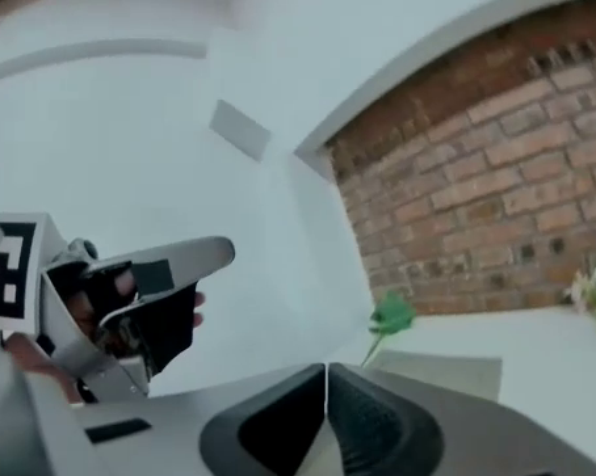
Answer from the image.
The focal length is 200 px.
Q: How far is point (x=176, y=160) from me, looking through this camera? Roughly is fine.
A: The range from the camera to point (x=176, y=160) is 63 cm.
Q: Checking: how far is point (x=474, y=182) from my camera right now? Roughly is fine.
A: The picture puts point (x=474, y=182) at a depth of 38 cm.
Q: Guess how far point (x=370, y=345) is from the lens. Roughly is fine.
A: The range from the camera to point (x=370, y=345) is 48 cm.
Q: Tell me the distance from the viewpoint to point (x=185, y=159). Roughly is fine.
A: Point (x=185, y=159) is at a depth of 64 cm.
